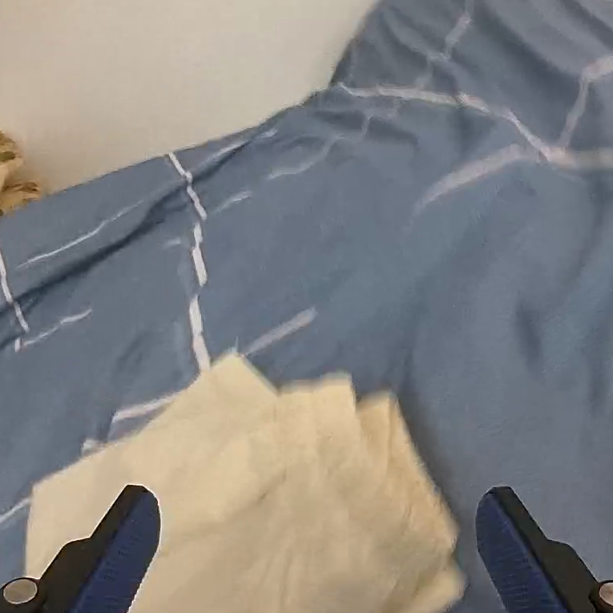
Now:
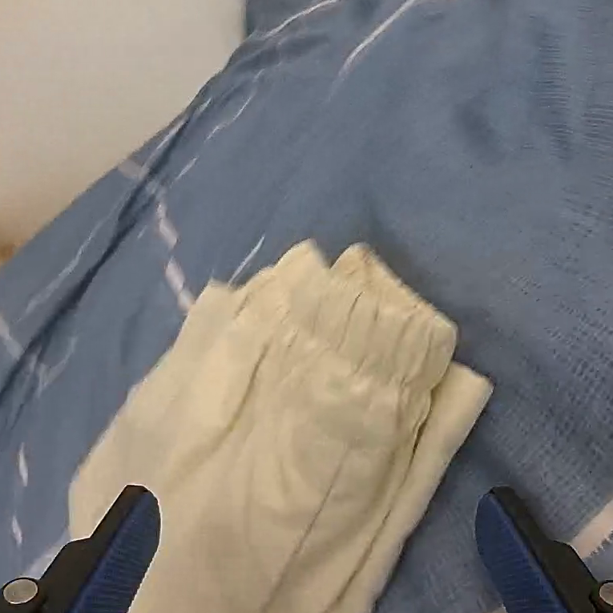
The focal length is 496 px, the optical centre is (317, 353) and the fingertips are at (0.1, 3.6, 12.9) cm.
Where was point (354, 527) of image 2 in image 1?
out of view
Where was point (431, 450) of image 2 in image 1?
out of view
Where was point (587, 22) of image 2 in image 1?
out of view
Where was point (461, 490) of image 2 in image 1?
out of view
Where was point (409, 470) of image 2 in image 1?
out of view
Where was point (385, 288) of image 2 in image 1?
[402, 470]
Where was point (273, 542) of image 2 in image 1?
out of view
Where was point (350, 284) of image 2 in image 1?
[382, 458]
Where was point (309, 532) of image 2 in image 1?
out of view
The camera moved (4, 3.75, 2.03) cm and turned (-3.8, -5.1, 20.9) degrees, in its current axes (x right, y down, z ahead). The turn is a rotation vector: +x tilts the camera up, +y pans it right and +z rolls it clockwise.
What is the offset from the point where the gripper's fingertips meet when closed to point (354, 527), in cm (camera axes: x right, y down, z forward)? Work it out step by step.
Same point in image 1: out of view, so can't triangulate
Estimated depth: about 12.9 cm
Right of the camera: about 1.0 cm
Down from the camera: about 4.7 cm
From the fingertips = (right, down, depth) - fingertips = (1.0, 4.7, 12.9) - (0.1, 3.6, 12.9) = (0.9, 1.1, 0.0) cm
Between the fingers? maybe
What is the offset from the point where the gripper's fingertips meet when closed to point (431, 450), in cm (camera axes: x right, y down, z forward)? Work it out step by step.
Same point in image 1: out of view, so can't triangulate
Estimated depth: about 12.9 cm
Right of the camera: about 3.1 cm
Down from the camera: about 2.6 cm
From the fingertips = (right, down, depth) - fingertips = (3.1, 2.6, 12.9) - (0.1, 3.6, 12.9) = (3.0, -1.0, 0.0) cm
Between the fingers? maybe
